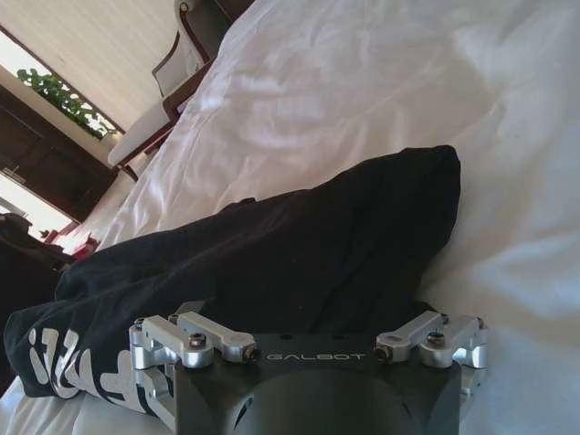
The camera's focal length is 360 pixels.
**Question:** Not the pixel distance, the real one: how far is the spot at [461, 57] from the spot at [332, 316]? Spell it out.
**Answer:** Twenty-five centimetres

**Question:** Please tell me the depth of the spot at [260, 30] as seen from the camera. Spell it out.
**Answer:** Ninety-one centimetres

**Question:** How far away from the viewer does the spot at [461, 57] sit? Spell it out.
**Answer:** Thirty centimetres

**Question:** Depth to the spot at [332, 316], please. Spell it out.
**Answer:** Nineteen centimetres

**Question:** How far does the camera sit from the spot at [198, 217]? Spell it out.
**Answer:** Forty-three centimetres

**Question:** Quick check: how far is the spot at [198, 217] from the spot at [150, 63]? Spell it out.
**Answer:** Three hundred eighty-four centimetres

